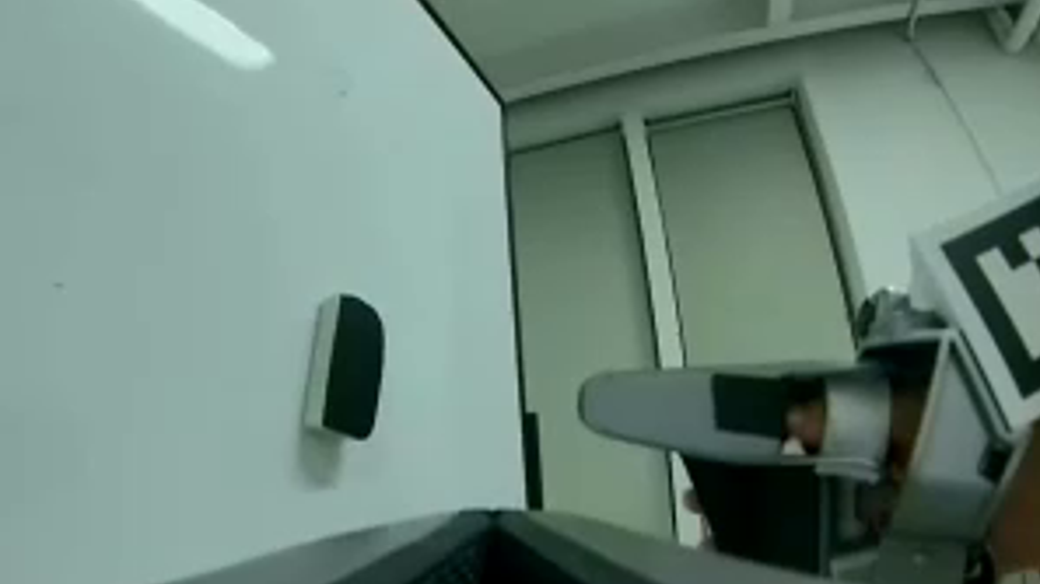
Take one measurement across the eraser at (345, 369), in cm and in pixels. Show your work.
True span ≈ 10.4 cm
Edges: (337, 434), (354, 299)
Span in the image = √((354 − 337)² + (434 − 299)²) = 136 px
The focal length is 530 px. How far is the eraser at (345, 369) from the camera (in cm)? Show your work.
Distance = focal length × true span ÷ span in the image = 530 × 10.4 ÷ 136 = 40.5 cm
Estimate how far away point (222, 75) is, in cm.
33.3
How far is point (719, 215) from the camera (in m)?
2.055
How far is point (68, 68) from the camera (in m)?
0.226
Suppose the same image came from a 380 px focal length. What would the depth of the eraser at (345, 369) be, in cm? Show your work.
Distance = focal length × true span ÷ span in the image = 380 × 10.4 ÷ 136 = 29.1 cm
